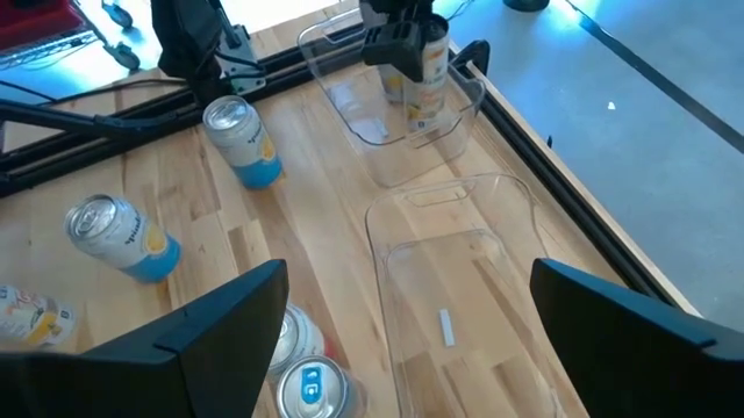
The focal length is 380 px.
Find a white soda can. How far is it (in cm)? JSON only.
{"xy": [37, 321], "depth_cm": 41.1}
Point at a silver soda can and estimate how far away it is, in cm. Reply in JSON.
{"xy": [319, 390], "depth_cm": 27.7}
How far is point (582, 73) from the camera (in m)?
1.757
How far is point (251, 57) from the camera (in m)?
0.653
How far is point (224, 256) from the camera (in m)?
0.490
